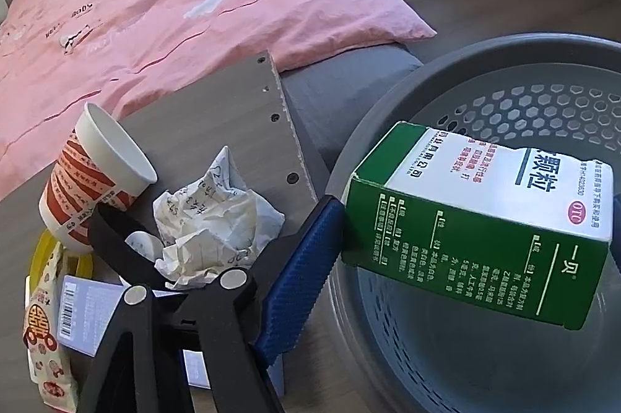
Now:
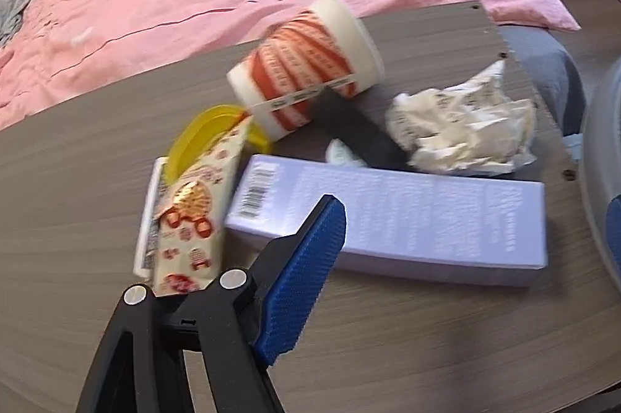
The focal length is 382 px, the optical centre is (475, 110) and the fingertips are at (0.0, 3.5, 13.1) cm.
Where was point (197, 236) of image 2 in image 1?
[49, 349]
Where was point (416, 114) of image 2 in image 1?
[162, 221]
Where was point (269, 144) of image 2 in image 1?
[86, 256]
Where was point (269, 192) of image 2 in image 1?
[73, 312]
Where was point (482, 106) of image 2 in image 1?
[205, 207]
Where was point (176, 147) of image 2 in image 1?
[33, 266]
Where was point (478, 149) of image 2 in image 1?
[192, 262]
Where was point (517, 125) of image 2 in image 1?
[235, 226]
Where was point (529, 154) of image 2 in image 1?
[259, 253]
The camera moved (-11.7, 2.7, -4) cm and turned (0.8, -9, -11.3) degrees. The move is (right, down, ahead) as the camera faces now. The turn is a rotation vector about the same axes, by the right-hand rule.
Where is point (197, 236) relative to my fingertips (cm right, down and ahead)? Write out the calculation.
In image 1: (49, 349)
Lens distortion: too large to triangulate
Depth ~ 14.6 cm
Right of the camera ~ -13.9 cm
Down from the camera ~ 6.3 cm
Offset = (right, down, depth) - fingertips = (-13.9, 6.3, 14.6) - (0.0, 3.5, 13.1) = (-13.9, 2.8, 1.5) cm
Would closing now pinch that exact spot? no
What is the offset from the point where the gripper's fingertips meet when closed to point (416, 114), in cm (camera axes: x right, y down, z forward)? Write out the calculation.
In image 1: (162, 221)
Lens distortion: too large to triangulate
Depth ~ 20.9 cm
Right of the camera = (x - centre x) * depth / focal length = (416 - 475) * 20.9 / 382 = -3.2 cm
Down from the camera = (y - centre y) * depth / focal length = (114 - 110) * 20.9 / 382 = 0.2 cm
Offset = (right, down, depth) - fingertips = (-3.2, 0.2, 20.9) - (0.0, 3.5, 13.1) = (-3.2, -3.3, 7.8) cm
Would closing now pinch that exact spot? no
